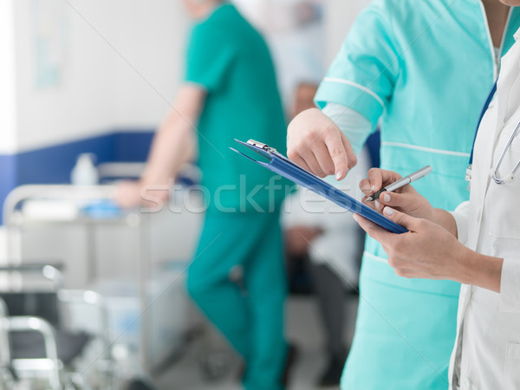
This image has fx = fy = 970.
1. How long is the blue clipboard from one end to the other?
The estimated length of the blue clipboard is 0.28 m.
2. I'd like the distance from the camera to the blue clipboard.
The blue clipboard appears at a camera distance of 1.43 m.
